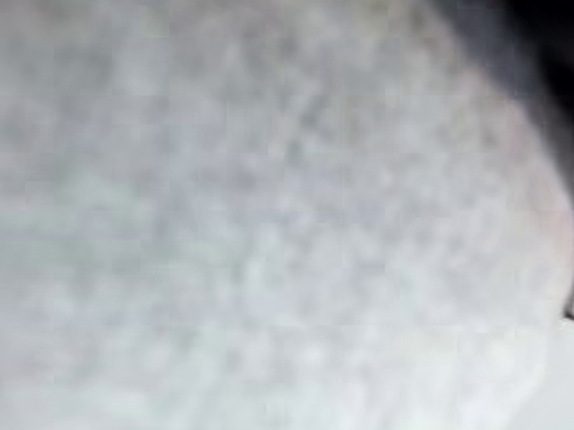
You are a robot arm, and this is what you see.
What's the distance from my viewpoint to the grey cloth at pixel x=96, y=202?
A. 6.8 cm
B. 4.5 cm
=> B.
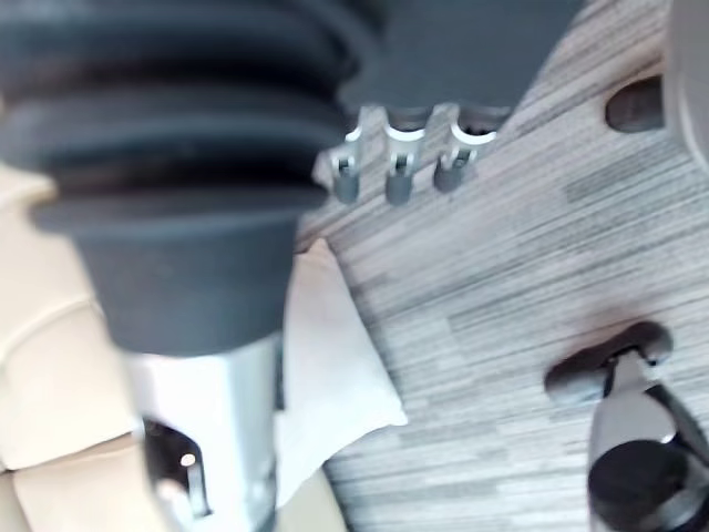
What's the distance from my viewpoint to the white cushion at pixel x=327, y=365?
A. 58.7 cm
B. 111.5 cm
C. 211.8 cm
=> A.
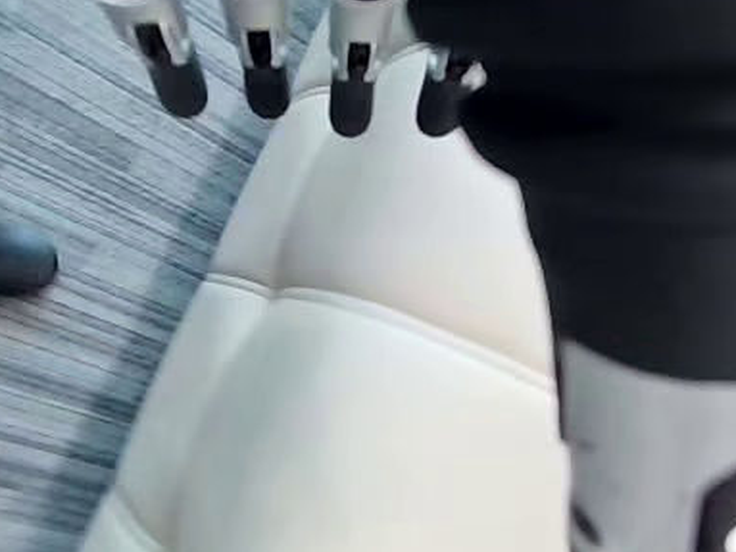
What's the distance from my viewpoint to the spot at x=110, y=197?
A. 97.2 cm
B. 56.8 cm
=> B.
